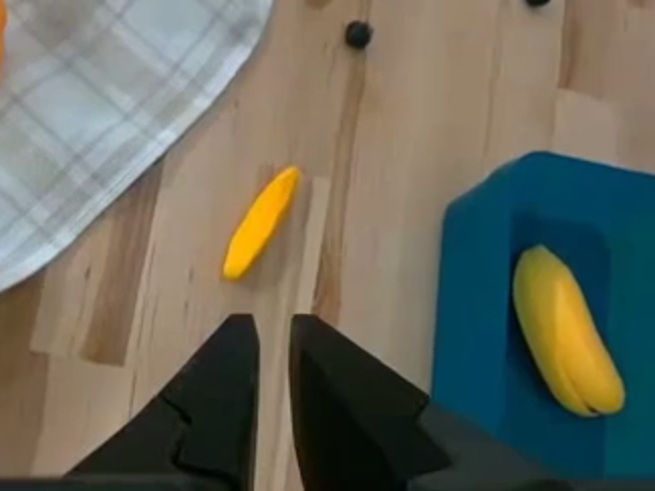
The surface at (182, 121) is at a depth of 0.32 metres.
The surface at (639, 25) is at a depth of 0.44 metres.
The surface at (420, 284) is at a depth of 0.36 metres.
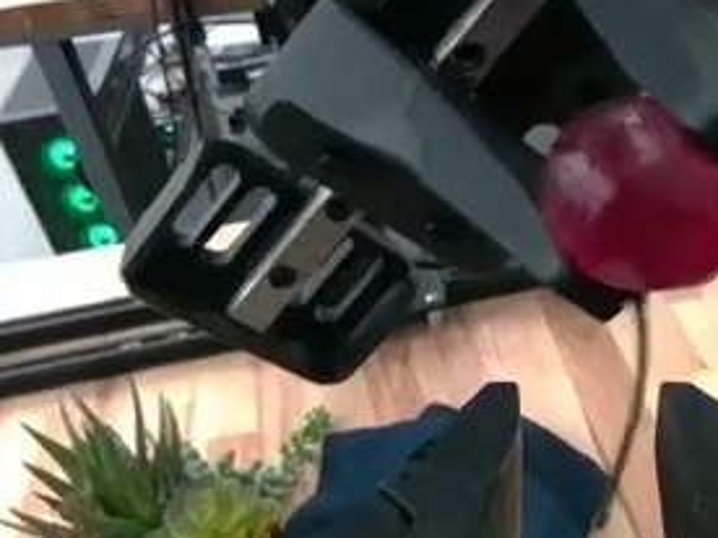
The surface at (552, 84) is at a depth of 0.17 metres.
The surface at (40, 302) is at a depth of 0.78 metres.
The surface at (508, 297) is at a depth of 0.68 metres.
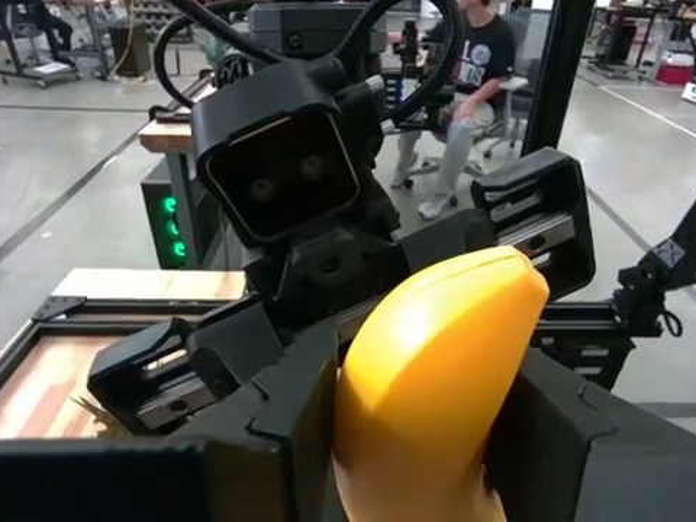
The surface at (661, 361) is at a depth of 1.94 metres.
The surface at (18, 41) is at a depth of 5.78 metres.
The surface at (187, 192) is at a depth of 1.87 metres.
